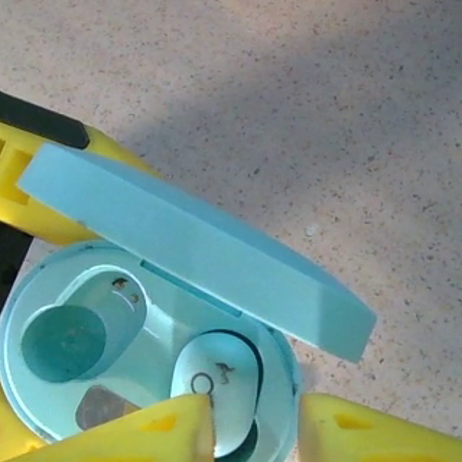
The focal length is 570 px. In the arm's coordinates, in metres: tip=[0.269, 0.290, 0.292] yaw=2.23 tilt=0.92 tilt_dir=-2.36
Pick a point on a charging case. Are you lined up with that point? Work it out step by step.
Charging case: at (103, 318)
Where the gripper would land if it went straight down: (258, 425)
Gap right in the picture ≈ -0.028 m
Gap up in the picture ≈ 0.019 m
Picture right, in the arm's axes = (cos(yaw), sin(yaw)) = (cos(2.23), sin(2.23)) = (-0.612, 0.790)
Picture up, in the arm's axes = (-sin(yaw), cos(yaw)) = (-0.790, -0.612)
Move = gap right × picture right + gap up × picture up = -0.028 × (-0.612, 0.790) + 0.019 × (-0.790, -0.612) = (0.002, -0.034) m
New position = tip + move = (0.269, 0.290) + (0.002, -0.034) = (0.271, 0.256) m
Distance to move = √(0.002² + (-0.034)²) = 0.034 m
Lined up (within 0.02 m)? 0.034 ≥ 0.02, so no
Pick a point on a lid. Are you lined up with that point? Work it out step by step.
Lid: at (215, 256)
Where the gripper would land if it went straight down: (258, 425)
Gap right in the picture ≈ 0.001 m
Gap up in the picture ≈ 0.017 m
Picture right, in the arm's axes = (cos(yaw), sin(yaw)) = (cos(2.23), sin(2.23)) = (-0.612, 0.790)
Picture up, in the arm's axes = (-sin(yaw), cos(yaw)) = (-0.790, -0.612)
Move = gap right × picture right + gap up × picture up = 0.001 × (-0.612, 0.790) + 0.017 × (-0.790, -0.612) = (-0.014, -0.010) m
New position = tip + move = (0.269, 0.290) + (-0.014, -0.010) = (0.255, 0.280) m
Distance to move = √((-0.014)² + (-0.010)²) = 0.017 m
Lined up (within 0.02 m)? 0.017 < 0.02, so yes
